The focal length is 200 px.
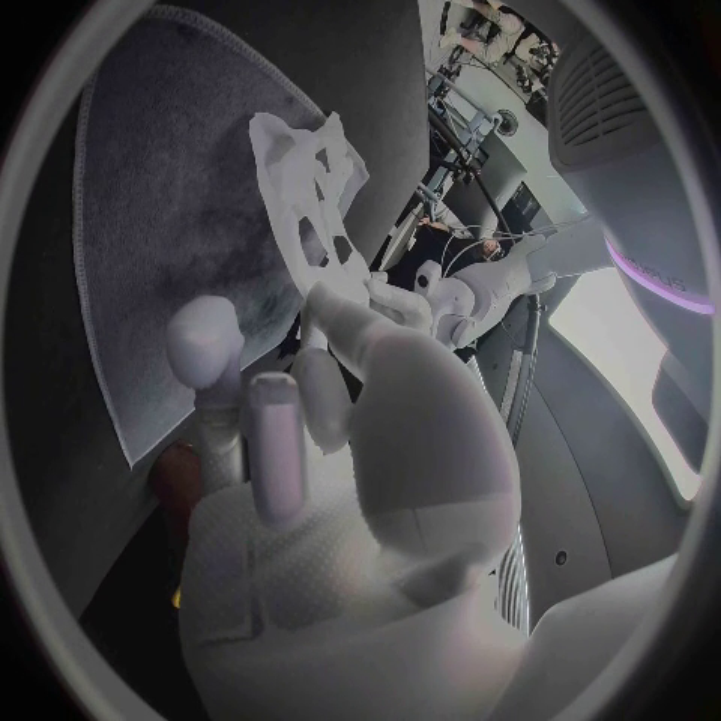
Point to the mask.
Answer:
(316,187)

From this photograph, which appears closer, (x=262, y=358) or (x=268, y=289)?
(x=268, y=289)

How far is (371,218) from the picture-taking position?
1.338ft

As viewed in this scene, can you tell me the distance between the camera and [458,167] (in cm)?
56.8

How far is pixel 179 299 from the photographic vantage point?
124 mm

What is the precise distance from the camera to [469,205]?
3.132 ft

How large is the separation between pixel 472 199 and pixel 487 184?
0.411 feet

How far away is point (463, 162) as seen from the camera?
21.05 inches

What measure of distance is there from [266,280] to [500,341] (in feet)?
8.45

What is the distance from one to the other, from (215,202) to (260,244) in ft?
0.24

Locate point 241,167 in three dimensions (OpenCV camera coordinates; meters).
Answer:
(-0.081, -0.110, 0.106)

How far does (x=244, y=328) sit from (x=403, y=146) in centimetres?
36.5

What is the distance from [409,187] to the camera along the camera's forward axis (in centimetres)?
47.1

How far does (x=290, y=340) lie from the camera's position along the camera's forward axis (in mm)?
435

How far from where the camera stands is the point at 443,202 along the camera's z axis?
1.04 m

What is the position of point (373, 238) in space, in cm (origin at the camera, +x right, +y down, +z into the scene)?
(5.2, -26.4, 50.9)

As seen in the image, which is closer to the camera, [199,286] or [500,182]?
[199,286]

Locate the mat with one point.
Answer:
(149, 256)

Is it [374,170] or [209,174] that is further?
[374,170]
